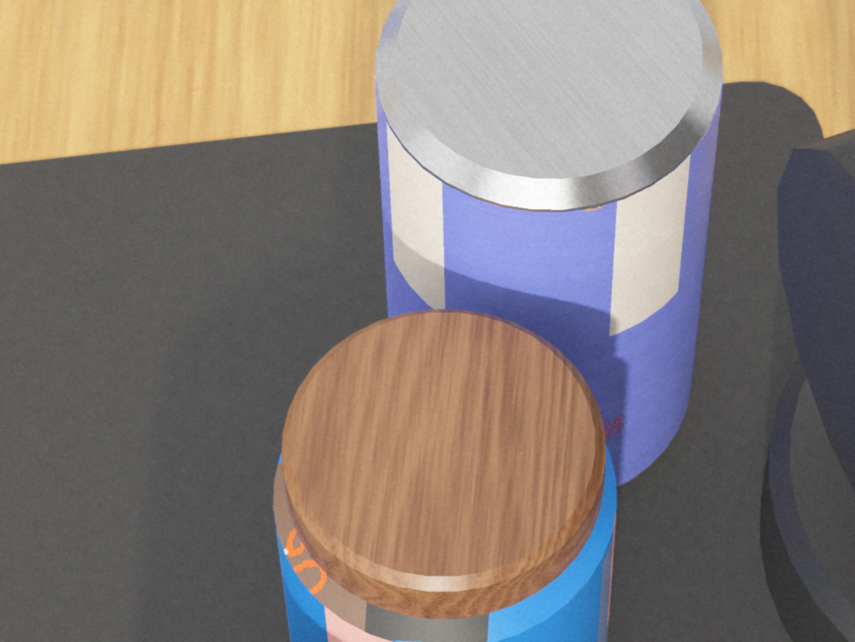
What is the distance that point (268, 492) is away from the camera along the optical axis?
0.676 meters

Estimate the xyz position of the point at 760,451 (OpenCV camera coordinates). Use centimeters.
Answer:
(7.3, 2.9, 67.9)

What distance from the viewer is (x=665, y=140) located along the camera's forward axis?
575 millimetres

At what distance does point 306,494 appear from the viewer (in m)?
0.568

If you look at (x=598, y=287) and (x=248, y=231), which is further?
(x=248, y=231)

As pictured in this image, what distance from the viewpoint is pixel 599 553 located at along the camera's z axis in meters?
0.582

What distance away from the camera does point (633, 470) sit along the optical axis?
66.8 centimetres

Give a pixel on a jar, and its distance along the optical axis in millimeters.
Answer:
[445, 489], 568 millimeters

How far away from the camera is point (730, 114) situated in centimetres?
72.8

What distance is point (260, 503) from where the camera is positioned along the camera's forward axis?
2.215 ft

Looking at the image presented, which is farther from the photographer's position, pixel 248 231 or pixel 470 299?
pixel 248 231

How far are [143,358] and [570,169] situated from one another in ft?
0.515

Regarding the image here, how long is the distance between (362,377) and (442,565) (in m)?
0.042

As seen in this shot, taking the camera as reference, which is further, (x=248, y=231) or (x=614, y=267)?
(x=248, y=231)

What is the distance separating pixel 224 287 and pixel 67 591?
0.083 meters

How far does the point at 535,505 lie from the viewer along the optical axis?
0.566 meters

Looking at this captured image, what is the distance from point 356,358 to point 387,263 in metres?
0.055

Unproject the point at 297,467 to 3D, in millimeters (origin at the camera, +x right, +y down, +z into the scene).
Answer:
(-24, 27, 571)
